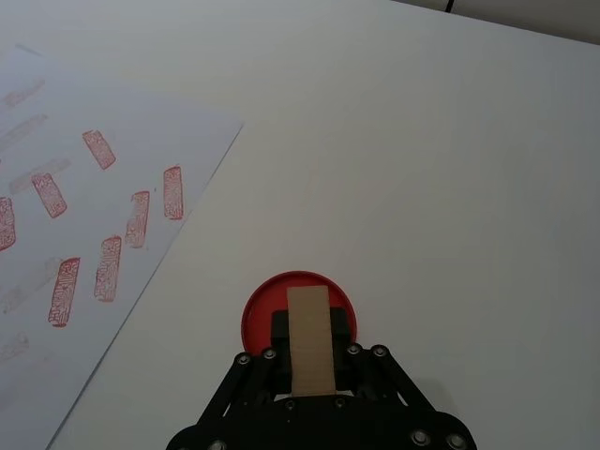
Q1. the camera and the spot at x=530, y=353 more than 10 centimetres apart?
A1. yes

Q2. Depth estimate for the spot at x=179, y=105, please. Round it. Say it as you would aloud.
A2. twenty-eight centimetres

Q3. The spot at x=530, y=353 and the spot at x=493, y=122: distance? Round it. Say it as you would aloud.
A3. seventeen centimetres

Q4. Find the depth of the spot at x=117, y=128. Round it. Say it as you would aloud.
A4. twenty-seven centimetres

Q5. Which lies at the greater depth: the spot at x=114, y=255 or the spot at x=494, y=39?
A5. the spot at x=494, y=39

